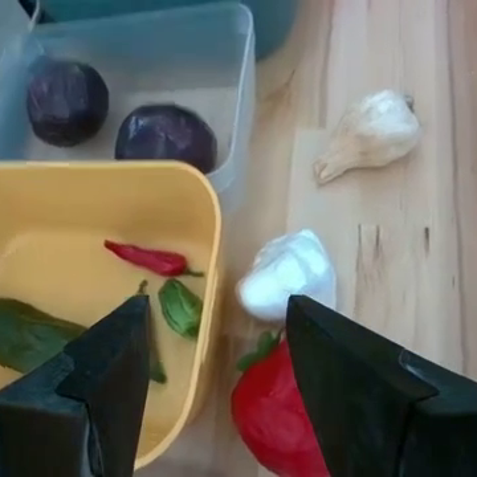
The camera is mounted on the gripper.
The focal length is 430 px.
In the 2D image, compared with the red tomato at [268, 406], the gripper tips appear higher.
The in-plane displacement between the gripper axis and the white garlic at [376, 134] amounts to 10.3 centimetres to the right and 3.0 centimetres up.
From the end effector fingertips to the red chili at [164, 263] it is 17.1 centimetres.
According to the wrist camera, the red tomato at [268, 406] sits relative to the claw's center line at 7.4 centimetres down.
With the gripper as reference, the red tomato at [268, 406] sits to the right.
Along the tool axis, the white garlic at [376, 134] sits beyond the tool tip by 15.6 centimetres.
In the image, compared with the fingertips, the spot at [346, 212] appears higher.
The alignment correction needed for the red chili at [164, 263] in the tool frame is 2.0 centimetres to the left and 5.2 centimetres down.
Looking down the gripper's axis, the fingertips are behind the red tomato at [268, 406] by 5.3 centimetres.
